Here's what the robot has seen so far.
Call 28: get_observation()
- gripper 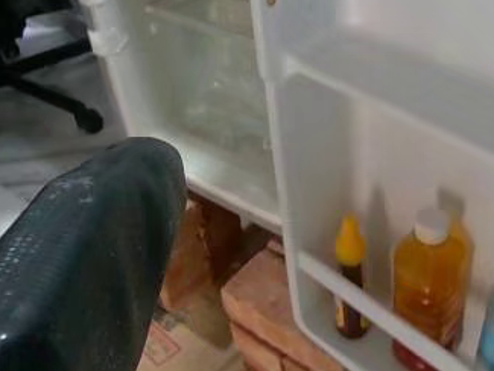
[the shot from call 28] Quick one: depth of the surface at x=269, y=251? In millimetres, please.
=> 889 mm
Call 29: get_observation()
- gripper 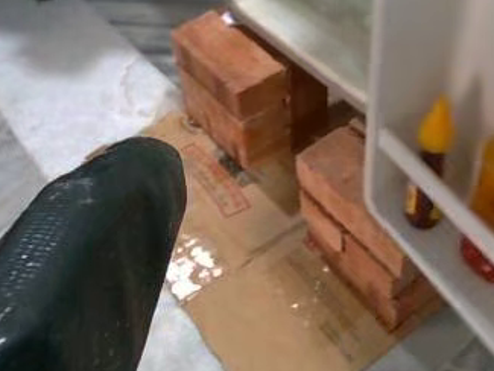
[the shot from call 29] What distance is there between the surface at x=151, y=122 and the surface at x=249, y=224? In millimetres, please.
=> 302 mm
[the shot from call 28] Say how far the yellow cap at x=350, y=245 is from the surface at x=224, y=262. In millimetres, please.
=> 528 mm
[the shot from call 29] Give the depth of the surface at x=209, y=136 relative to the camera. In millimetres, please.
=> 1103 mm
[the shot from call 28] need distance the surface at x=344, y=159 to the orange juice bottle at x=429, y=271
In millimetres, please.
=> 130 mm
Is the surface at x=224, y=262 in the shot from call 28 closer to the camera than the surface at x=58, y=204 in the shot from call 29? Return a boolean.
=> false
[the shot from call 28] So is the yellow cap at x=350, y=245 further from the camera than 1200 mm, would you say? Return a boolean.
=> false
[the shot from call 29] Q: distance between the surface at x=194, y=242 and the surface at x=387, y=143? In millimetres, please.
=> 483 mm
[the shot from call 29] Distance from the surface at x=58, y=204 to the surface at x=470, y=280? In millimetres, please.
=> 539 mm
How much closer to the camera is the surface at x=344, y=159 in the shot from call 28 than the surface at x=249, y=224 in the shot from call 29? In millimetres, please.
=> 408 mm
